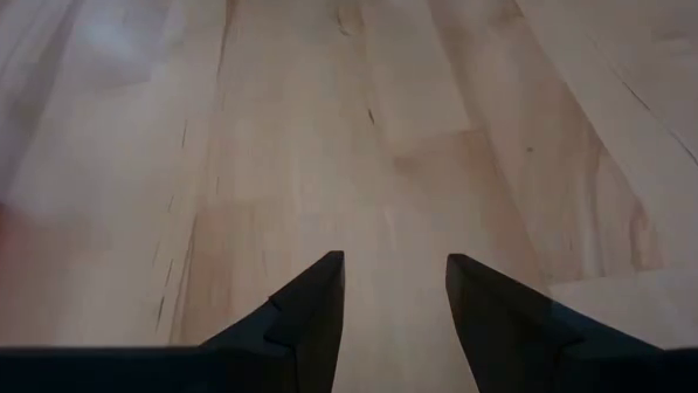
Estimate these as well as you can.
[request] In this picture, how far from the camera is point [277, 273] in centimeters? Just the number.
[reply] 15.3
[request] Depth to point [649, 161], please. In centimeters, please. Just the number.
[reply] 15.2
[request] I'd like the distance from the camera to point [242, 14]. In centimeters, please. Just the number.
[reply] 26.6
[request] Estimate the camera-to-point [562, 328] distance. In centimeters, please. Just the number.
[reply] 6.1
